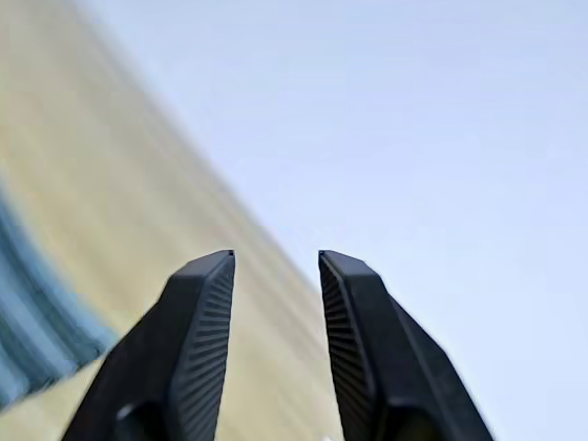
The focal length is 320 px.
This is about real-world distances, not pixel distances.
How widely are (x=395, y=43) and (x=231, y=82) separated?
33.6 centimetres

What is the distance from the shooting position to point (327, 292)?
84 millimetres

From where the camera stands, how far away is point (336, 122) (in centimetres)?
65.6

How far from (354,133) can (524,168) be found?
0.308 metres

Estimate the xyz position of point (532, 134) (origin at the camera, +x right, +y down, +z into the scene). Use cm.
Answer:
(42.1, -15.1, 58.7)

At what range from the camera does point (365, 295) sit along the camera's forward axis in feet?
0.228

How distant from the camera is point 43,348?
0.649ft

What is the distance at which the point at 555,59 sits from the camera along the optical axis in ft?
1.837

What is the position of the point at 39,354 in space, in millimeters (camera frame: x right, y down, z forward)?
(-162, 85, 193)

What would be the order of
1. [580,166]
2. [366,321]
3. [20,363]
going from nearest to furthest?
[366,321] → [20,363] → [580,166]

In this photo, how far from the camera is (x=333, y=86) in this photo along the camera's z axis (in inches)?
25.61

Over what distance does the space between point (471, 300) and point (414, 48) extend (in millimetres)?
494

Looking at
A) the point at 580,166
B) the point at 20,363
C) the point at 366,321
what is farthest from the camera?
the point at 580,166

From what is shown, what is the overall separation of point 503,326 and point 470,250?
156 mm

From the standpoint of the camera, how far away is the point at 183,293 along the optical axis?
2.68 inches

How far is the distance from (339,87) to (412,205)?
0.903 feet

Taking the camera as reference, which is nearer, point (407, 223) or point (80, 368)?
point (80, 368)

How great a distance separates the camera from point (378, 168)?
25.60 inches

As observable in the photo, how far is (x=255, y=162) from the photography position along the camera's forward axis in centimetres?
70.1

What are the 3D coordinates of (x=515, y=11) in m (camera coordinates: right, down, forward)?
(0.378, -0.359, 0.567)

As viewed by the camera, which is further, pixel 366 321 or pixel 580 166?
pixel 580 166

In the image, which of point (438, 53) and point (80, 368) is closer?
point (80, 368)

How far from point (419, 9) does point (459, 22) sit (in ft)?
0.245
